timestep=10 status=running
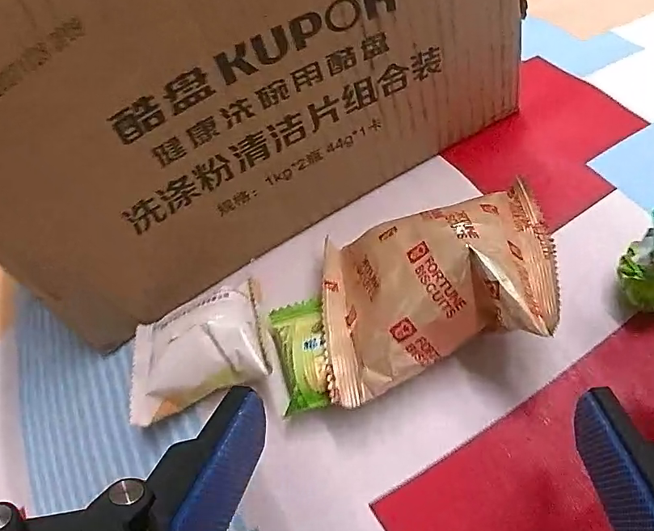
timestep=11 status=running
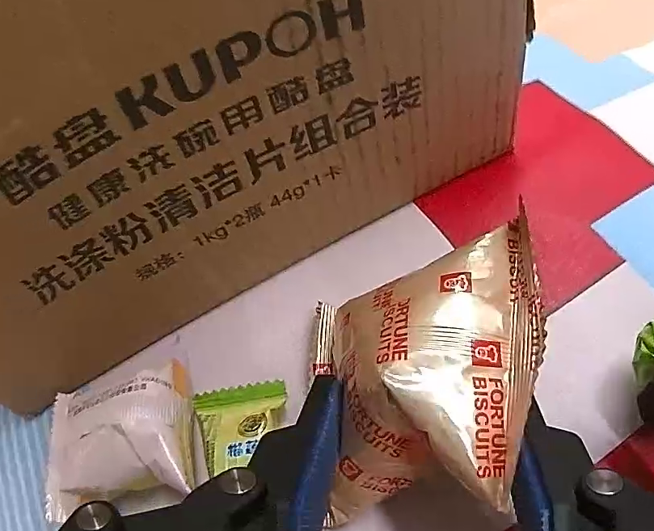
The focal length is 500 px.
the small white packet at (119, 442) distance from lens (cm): 13
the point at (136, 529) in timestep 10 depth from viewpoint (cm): 7
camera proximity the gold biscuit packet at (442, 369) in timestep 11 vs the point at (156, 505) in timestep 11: gold biscuit packet at (442, 369) in timestep 11
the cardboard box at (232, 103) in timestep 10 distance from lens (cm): 16
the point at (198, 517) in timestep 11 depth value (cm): 7
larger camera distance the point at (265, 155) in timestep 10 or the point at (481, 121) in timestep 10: point at (481, 121) in timestep 10
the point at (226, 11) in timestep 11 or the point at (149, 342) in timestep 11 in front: point at (226, 11) in timestep 11
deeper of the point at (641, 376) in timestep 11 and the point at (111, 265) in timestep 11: point at (111, 265) in timestep 11
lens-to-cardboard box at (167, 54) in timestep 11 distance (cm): 10
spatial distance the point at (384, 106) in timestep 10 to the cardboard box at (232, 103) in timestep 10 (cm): 6
